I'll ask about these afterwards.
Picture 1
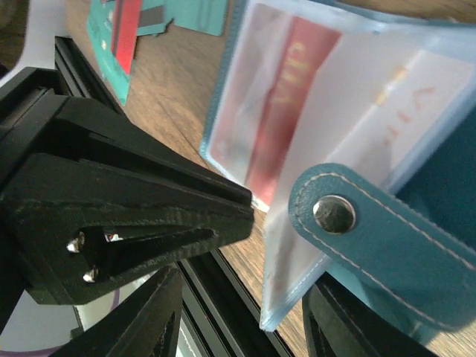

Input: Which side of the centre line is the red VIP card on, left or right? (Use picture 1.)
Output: left
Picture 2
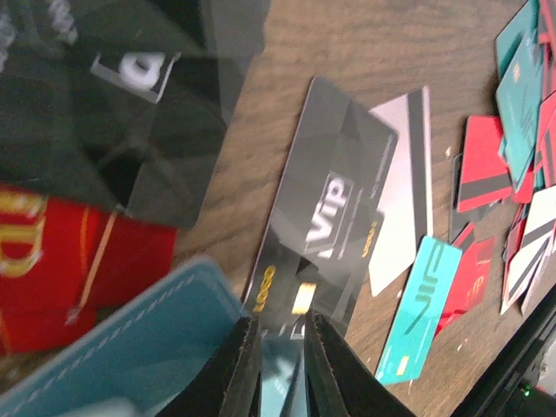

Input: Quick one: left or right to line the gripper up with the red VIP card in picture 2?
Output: right
